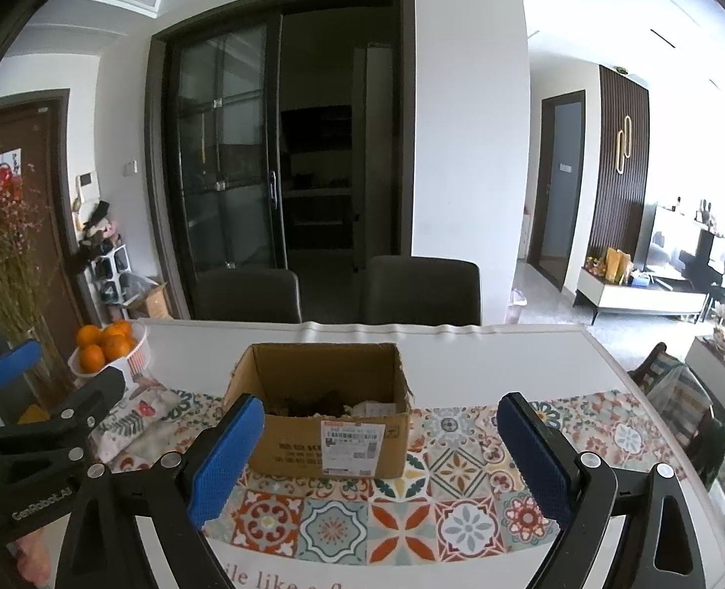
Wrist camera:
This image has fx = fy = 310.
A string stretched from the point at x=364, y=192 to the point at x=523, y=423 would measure 174.1 centimetres.
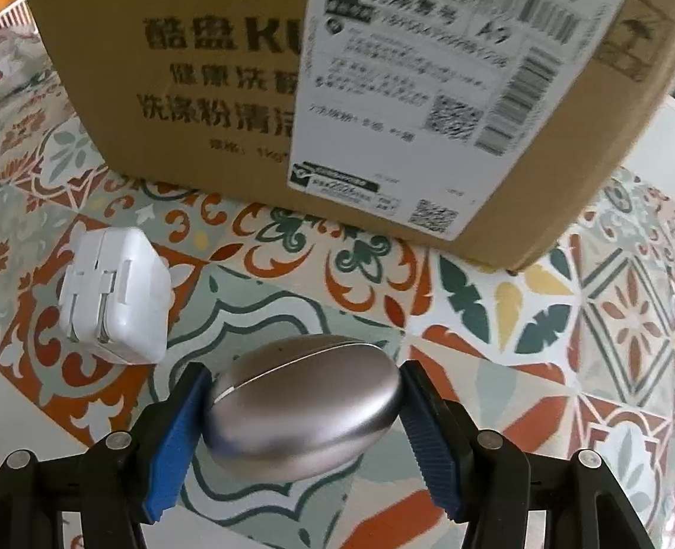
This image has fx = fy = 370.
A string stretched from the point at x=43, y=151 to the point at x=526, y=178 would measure 29.8 centimetres.
